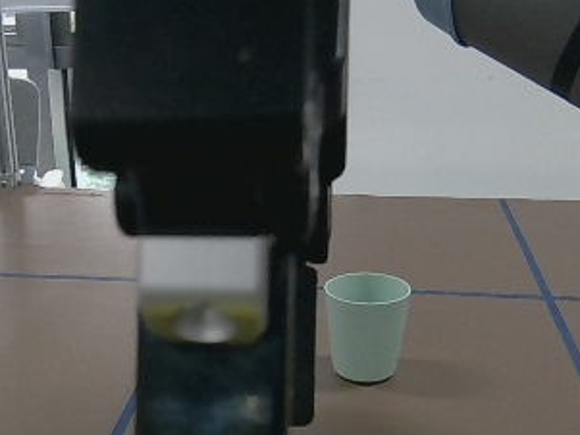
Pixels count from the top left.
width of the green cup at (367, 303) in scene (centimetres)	7
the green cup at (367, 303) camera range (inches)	31
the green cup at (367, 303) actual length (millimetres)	105
